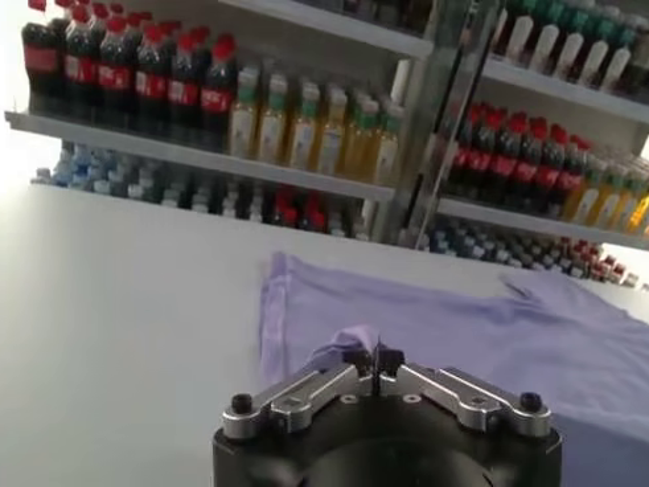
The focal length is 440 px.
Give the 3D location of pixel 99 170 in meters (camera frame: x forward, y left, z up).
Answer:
(1.177, 0.591, 0.193)

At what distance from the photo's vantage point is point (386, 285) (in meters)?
0.50

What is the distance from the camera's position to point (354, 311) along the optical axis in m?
0.44

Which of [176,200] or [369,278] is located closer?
[369,278]

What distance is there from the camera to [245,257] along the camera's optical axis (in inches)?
18.99

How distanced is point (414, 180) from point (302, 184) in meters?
0.28

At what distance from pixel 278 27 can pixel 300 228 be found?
0.58 meters

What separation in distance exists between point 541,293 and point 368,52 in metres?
0.97

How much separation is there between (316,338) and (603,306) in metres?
0.45

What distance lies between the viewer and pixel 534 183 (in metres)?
1.19

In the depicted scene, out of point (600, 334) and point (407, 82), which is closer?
point (600, 334)

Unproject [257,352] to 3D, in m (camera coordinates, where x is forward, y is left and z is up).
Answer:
(0.353, 0.054, -0.088)

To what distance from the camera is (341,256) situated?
53.9 centimetres

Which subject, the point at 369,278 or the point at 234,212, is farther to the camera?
the point at 234,212

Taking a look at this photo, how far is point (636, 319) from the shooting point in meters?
0.57

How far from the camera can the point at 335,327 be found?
15.95 inches

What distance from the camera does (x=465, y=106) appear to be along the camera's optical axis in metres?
0.96

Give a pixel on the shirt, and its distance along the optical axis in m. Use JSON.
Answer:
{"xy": [557, 359], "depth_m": 0.442}
